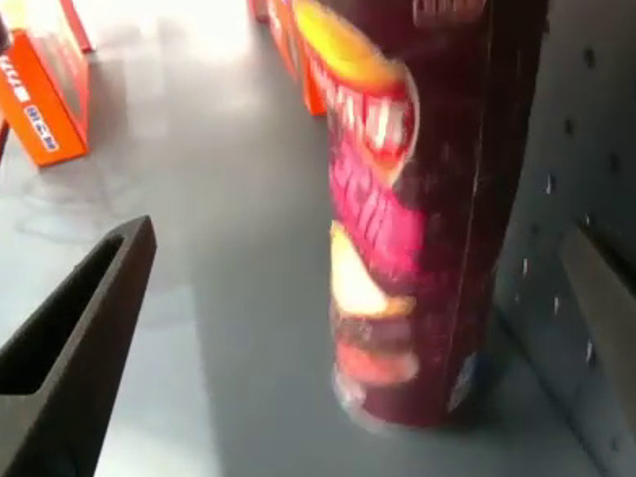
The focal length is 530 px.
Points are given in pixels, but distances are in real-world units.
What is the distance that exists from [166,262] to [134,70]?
270 mm

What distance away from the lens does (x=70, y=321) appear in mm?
91

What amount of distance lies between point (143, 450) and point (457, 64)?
8.39 inches

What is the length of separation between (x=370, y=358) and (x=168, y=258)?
168mm

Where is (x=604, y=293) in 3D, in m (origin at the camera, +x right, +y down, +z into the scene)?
(0.056, 0.011, 0.103)

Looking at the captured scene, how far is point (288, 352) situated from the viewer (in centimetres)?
27.3

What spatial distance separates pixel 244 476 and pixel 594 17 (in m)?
0.214

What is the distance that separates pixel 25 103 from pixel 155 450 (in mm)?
268

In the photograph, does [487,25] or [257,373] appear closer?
[487,25]

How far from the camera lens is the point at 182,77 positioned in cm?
49.2

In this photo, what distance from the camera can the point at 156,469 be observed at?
0.236 m

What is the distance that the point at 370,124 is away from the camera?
13.9 centimetres

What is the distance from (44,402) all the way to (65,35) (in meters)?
0.510

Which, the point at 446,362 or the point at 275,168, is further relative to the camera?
the point at 275,168

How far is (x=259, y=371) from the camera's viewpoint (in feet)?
0.872

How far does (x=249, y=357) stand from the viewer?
0.272 metres

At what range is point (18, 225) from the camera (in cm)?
35.4

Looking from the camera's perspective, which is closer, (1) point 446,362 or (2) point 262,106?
(1) point 446,362

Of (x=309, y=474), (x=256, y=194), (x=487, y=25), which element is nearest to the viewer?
(x=487, y=25)

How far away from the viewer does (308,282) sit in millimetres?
304

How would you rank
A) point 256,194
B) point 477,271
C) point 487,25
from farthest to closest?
point 256,194, point 477,271, point 487,25

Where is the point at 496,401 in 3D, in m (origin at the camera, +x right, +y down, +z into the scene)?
(0.082, 0.075, 0.242)

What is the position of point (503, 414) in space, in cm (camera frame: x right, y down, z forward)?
(8.3, 7.9, 23.7)
